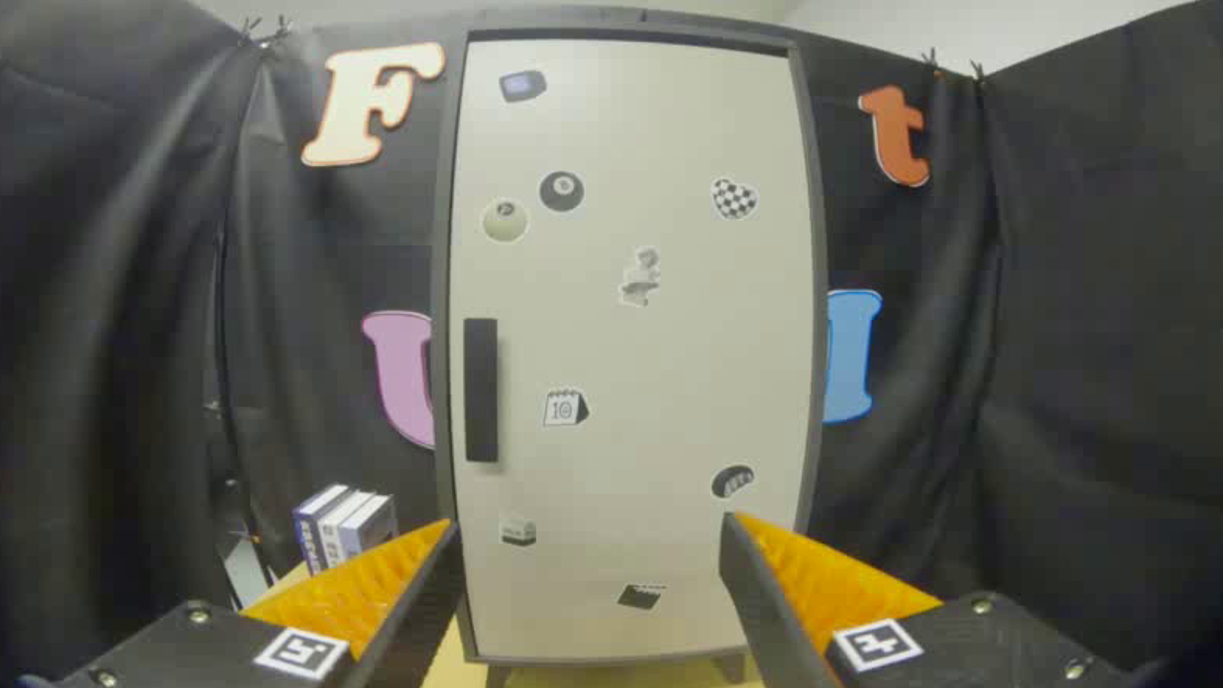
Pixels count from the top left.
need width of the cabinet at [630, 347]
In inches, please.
It measures about 13.4 inches.
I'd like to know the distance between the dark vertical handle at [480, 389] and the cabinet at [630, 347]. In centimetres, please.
roughly 13.3 centimetres
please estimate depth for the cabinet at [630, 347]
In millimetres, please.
I'd say 434 millimetres.
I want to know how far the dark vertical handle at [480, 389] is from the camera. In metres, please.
0.417 metres or so.
